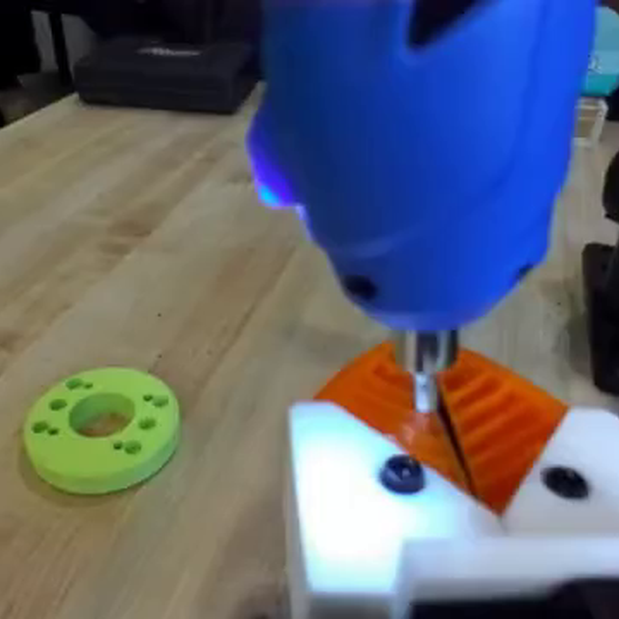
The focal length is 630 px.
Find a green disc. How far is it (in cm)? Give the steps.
Pixel: (102, 427)
Edges: (23, 430), (177, 430)
Apparent span = 177 - 23 = 154 px
Real span ~ 8.7 cm
Depth = focal length * real span / apparent span = 630 * 8.7 / 154 = 35.6 cm
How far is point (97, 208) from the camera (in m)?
0.625
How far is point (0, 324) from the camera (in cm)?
46.9
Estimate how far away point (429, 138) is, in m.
0.075
